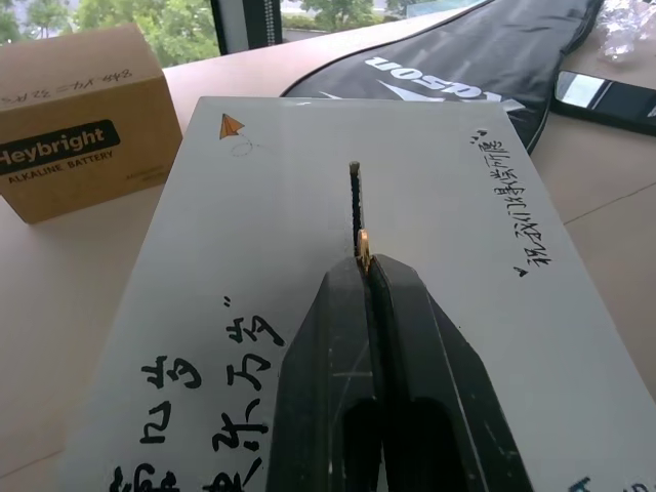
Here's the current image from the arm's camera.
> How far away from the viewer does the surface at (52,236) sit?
Somewhere near 29.8 centimetres.
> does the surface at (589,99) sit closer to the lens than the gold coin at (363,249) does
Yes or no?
no
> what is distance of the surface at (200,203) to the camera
I'd estimate 13.1 centimetres.
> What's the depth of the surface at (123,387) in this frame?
I'd say 9.3 centimetres.
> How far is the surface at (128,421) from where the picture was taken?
I'd estimate 8.8 centimetres.
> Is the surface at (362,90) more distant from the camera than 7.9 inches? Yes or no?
yes
